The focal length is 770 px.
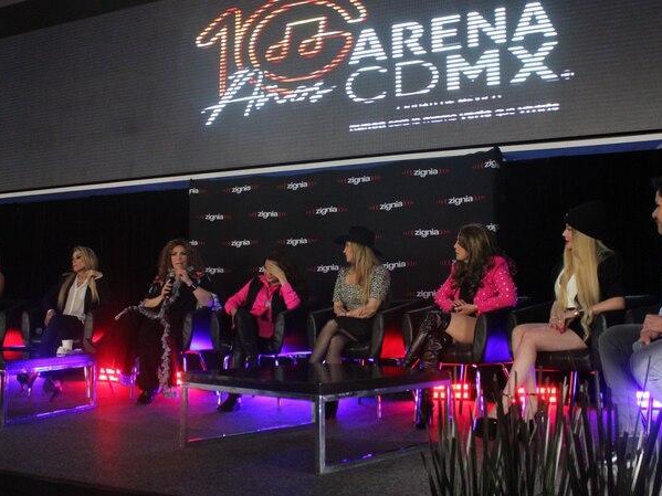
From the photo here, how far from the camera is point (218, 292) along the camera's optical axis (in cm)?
609

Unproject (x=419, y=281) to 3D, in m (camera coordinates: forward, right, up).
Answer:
(5.34, 0.61, -0.23)

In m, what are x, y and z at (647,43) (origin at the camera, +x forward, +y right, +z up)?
(4.83, 2.00, 1.29)

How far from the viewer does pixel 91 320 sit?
5566 mm

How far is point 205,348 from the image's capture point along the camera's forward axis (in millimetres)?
5386

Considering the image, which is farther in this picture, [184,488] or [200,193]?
[200,193]

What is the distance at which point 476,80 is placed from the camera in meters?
5.29

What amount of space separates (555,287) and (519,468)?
3.09 meters

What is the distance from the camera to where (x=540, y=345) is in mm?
3760

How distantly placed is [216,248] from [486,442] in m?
5.28

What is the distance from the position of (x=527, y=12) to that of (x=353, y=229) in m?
1.90

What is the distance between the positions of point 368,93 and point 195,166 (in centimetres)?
163

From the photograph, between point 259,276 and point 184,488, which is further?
point 259,276

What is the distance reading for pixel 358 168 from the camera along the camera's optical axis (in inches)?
221

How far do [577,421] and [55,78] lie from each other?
6.98 metres

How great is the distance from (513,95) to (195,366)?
10.8 ft

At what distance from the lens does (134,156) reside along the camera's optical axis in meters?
6.69

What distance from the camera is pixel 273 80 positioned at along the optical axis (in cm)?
608

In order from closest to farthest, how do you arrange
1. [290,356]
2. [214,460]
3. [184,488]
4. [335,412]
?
1. [184,488]
2. [214,460]
3. [335,412]
4. [290,356]

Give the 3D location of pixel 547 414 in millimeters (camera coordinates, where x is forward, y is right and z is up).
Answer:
(1066, 301, -232)

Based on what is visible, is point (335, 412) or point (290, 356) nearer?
point (335, 412)

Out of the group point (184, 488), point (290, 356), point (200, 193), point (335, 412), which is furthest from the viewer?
point (200, 193)

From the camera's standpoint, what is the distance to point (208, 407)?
16.3ft
